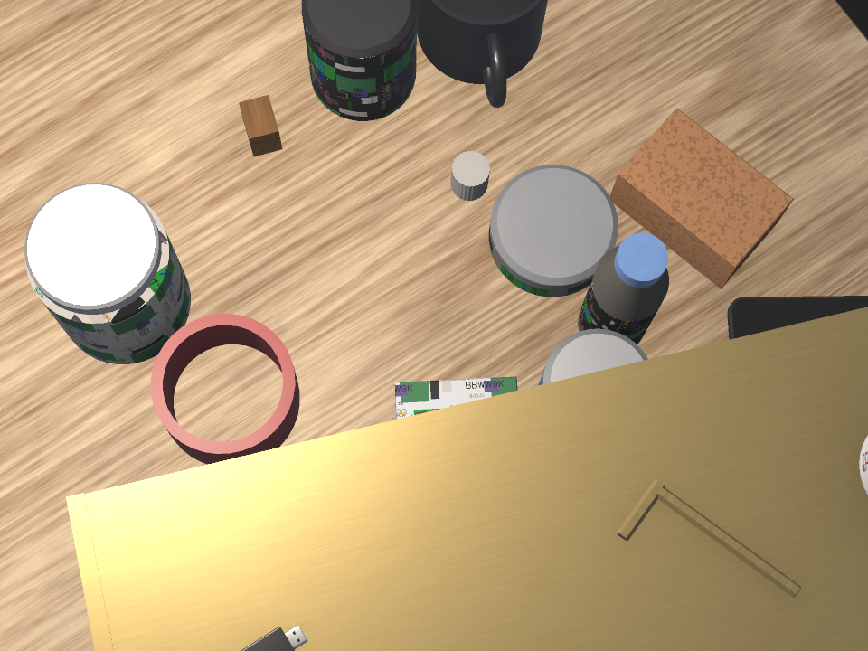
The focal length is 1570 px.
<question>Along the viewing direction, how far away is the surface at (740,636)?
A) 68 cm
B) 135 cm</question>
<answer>A</answer>
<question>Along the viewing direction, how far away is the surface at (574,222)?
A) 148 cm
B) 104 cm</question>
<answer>B</answer>
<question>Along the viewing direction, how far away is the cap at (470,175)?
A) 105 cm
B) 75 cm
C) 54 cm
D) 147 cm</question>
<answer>A</answer>
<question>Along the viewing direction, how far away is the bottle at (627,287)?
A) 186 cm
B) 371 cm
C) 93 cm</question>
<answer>C</answer>
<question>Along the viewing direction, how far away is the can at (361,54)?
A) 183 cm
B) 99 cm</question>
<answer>B</answer>
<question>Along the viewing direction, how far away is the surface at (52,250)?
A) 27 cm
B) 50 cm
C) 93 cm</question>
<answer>C</answer>
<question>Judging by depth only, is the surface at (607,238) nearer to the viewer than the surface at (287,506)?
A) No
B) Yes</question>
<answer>A</answer>
